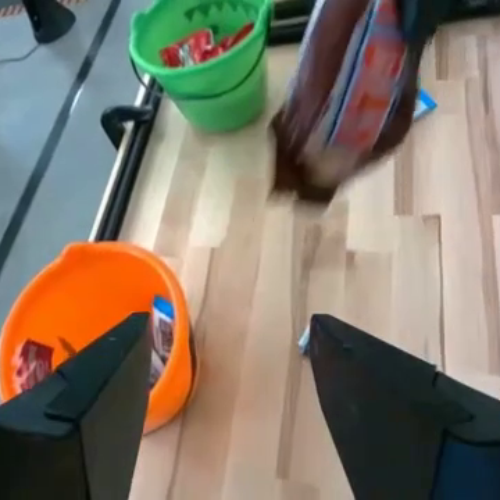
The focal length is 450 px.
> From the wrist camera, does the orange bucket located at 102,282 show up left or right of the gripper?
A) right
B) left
B) left
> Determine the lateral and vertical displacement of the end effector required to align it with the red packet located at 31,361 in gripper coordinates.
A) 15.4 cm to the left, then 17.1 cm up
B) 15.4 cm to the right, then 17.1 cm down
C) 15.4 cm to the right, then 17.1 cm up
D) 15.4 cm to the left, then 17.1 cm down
D) 15.4 cm to the left, then 17.1 cm down
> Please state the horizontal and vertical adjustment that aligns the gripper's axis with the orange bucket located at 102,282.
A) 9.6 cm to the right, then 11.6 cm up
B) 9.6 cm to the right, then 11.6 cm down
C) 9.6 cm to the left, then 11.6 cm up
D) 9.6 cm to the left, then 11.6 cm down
D) 9.6 cm to the left, then 11.6 cm down
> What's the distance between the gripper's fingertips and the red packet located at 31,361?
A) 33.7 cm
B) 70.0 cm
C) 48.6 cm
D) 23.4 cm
A) 33.7 cm
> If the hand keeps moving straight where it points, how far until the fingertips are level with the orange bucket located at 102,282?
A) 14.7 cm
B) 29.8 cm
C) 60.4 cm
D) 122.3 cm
B) 29.8 cm
